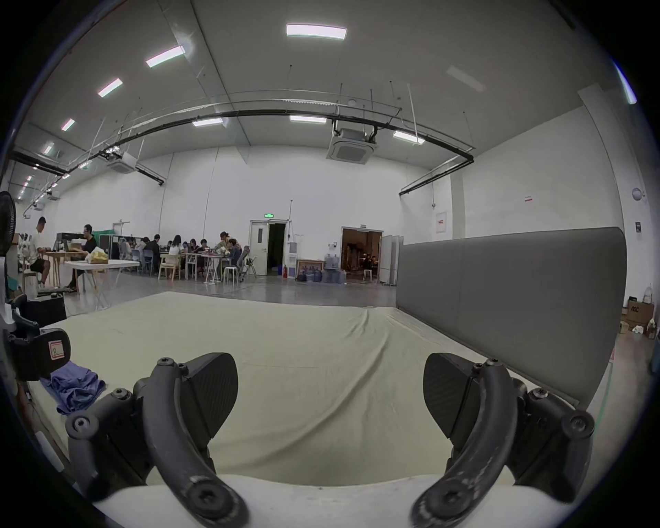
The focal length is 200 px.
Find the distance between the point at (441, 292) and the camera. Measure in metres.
0.951m
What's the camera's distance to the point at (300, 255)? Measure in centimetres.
728.6cm
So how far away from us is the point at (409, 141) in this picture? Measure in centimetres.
587.1cm
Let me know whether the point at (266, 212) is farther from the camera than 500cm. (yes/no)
yes
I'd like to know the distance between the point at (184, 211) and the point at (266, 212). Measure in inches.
143.7in
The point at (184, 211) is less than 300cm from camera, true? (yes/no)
no
